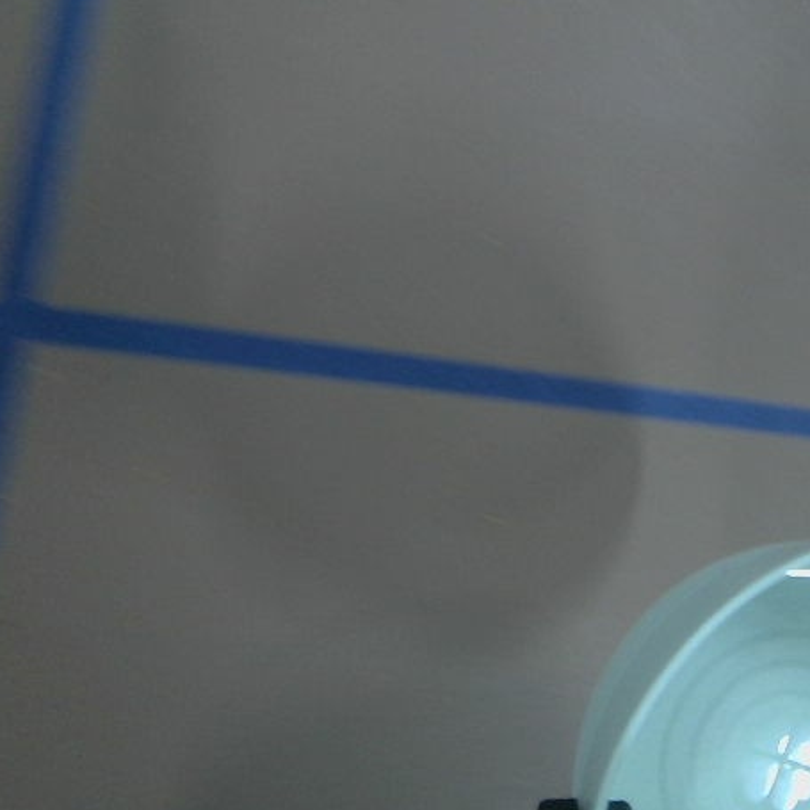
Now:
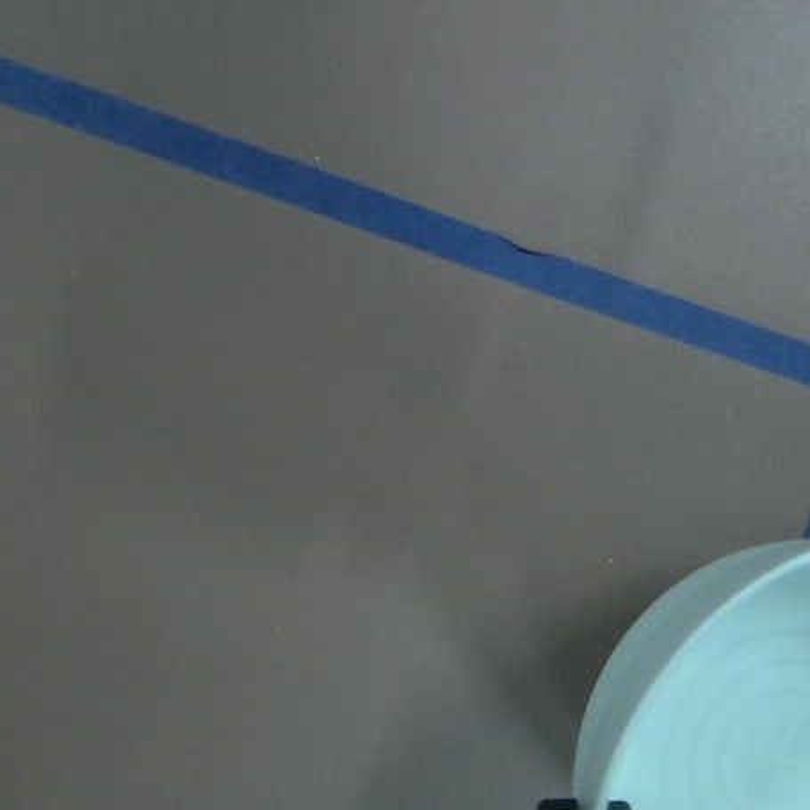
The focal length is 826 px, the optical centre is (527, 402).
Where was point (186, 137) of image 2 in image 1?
[735, 406]
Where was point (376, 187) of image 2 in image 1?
out of view
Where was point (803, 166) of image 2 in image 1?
out of view
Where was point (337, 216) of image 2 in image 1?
out of view
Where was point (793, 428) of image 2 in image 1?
out of view
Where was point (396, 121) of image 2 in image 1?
out of view
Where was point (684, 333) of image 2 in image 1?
out of view
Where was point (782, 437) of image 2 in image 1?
out of view
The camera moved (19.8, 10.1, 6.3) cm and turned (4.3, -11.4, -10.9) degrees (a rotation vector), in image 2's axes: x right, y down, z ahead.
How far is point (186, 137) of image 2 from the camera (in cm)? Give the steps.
Same point in image 1: (735, 406)
Lens distortion: small
Corrected for the turn = (735, 406) rotated by (-4.3, 11.4, 10.9) degrees = (911, 530)
Disparity in x = 911 - 186 = 725 px
Pixels from centre = 911 - 527 = 384 px
Depth = (focal length × move right - pixels from centre × move ahead) / disparity = (826 × 19.8 - 384 × 6.3) / 725 = (16354.8 - 2419.2) / 725 = 13935.6 / 725 = 19.2 cm
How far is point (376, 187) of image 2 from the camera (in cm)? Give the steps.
Same point in image 1: out of view, so can't triangulate
Depth ≈ 19.7 cm
